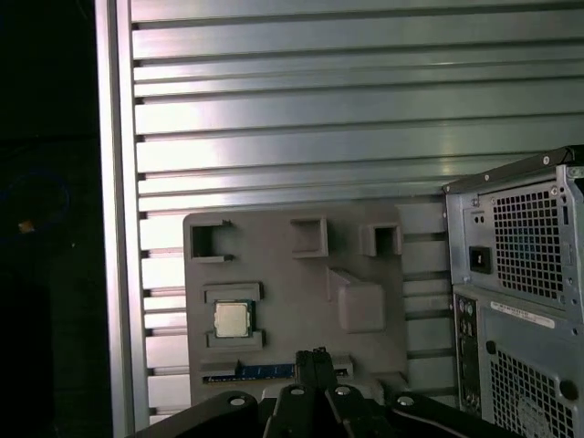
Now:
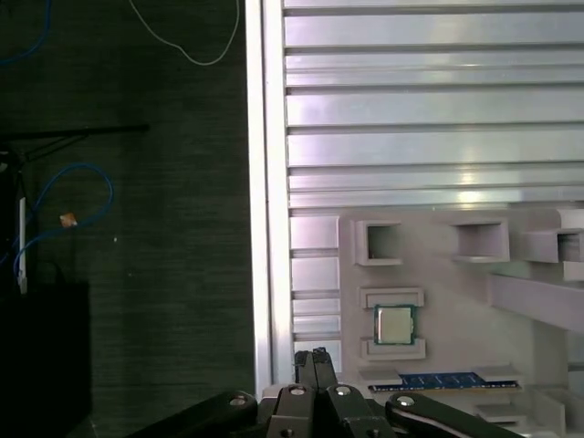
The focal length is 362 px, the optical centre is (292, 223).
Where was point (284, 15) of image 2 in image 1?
[132, 29]
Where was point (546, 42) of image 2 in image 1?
[382, 46]
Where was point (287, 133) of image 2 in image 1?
[137, 141]
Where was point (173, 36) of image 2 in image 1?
hidden
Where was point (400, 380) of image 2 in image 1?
[233, 371]
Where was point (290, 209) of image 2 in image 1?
[140, 212]
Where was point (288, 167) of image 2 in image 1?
[138, 173]
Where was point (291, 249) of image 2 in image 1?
[142, 250]
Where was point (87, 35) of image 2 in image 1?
[40, 44]
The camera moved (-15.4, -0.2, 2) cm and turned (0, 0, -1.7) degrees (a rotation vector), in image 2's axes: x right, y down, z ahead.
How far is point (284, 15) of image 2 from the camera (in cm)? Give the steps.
Match in image 1: (132, 29)
Lens distortion: small
Corrected for the turn = (132, 29) rotated by (0, 0, 1.7) degrees = (138, 24)
Disparity in x = 138 - 284 = -146 px
Pixels from centre = 138 - 292 = -154 px
Depth = (focal length × move right - pixels from centre × move ahead) / disparity = (362 × (-15.4) - (-154) × 2) / (-146) = (-5574.8 - (-308)) / (-146) = -5266.8 / (-146) = 36.1 cm
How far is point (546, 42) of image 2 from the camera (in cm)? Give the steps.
Match in image 1: (382, 46)
Lens distortion: small
Corrected for the turn = (382, 46) rotated by (0, 0, 1.7) degrees = (387, 49)
Disparity in x = 387 - 546 = -159 px
Pixels from centre = 387 - 292 = 95 px
Depth = (focal length × move right - pixels from centre × move ahead) / disparity = (362 × (-15.4) - 95 × 2) / (-159) = (-5574.8 - 190) / (-159) = -5764.8 / (-159) = 36.3 cm
